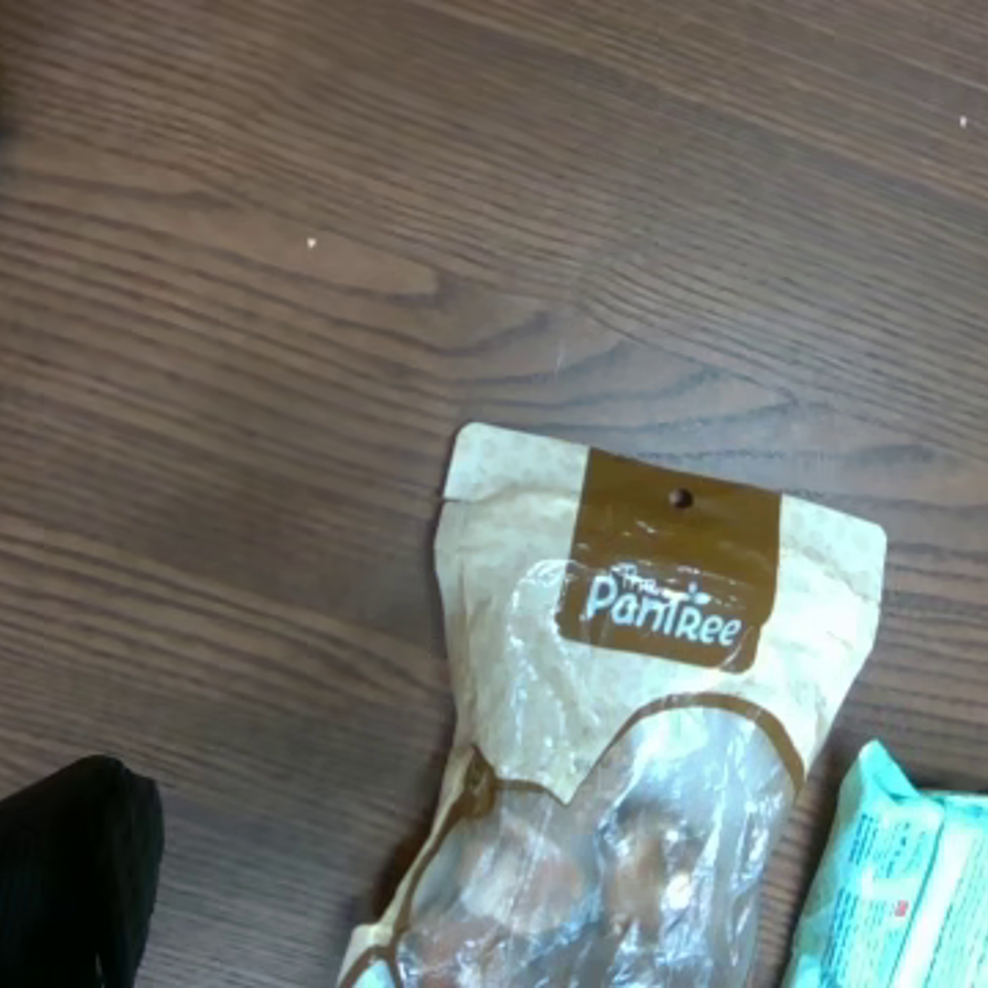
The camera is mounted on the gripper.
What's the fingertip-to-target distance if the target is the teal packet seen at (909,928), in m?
approximately 0.248 m
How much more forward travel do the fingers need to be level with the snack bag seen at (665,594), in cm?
approximately 17.1 cm
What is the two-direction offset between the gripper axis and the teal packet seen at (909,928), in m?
right 0.110 m, then down 0.182 m
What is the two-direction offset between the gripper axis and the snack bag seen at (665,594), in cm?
right 3.0 cm, then down 8.1 cm
